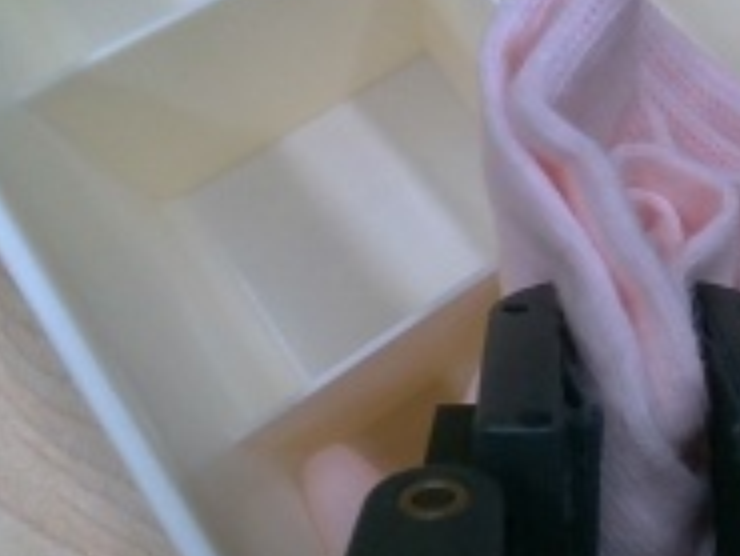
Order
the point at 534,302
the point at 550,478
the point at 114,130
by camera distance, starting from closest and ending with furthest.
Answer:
the point at 550,478, the point at 534,302, the point at 114,130

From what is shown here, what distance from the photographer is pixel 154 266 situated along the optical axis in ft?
0.509

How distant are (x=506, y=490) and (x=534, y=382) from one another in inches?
0.42

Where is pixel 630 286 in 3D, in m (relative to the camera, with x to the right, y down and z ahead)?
(0.026, 0.001, 0.086)

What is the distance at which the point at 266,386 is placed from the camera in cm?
16.6

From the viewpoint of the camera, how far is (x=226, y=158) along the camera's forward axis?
0.173 m

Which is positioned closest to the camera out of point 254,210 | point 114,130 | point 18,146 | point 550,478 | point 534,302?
point 550,478

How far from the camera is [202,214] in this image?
176 mm

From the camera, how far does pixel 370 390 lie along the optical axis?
13.6cm

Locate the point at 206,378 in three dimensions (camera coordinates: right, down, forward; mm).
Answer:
(-23, 15, 134)

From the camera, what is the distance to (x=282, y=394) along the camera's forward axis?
0.165 meters

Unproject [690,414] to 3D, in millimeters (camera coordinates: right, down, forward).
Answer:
(31, 14, 82)

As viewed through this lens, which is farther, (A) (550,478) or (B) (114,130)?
(B) (114,130)

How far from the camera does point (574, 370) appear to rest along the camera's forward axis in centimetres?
8.5

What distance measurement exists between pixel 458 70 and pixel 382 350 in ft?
0.229

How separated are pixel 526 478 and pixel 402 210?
10.5 centimetres

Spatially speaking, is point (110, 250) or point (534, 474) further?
point (110, 250)

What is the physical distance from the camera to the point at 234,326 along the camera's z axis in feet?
0.558

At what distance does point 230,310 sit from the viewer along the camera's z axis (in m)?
0.171

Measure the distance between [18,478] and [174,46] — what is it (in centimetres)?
8.4

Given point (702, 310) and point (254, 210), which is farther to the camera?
point (254, 210)

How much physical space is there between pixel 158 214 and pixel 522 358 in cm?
10.9
